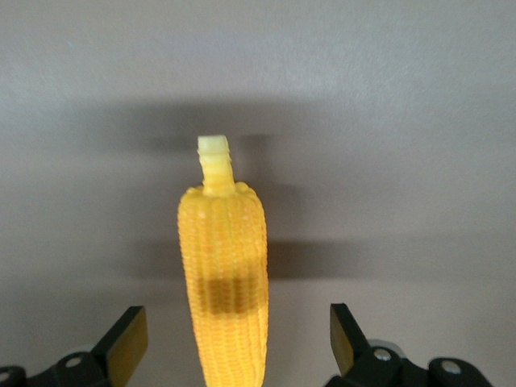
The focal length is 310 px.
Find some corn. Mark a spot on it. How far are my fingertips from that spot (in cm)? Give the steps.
Where the fingertips would meet: pixel (239, 308), depth: about 16.4 cm
Corn: pixel (221, 218), depth: about 16.9 cm
Forward = object depth - fingertip depth = 16.9 - 16.4 = 0.5 cm
Right of the fingertips: about -1.0 cm
Down from the fingertips: about -4.7 cm
Straight-line distance = sqrt(forward^2 + right^2 + down^2) = sqrt(0.5^2 + (-1.0)^2 + (-4.7)^2) = 4.8 cm
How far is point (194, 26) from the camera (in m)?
0.174
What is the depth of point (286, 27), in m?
0.171
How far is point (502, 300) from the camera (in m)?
0.211
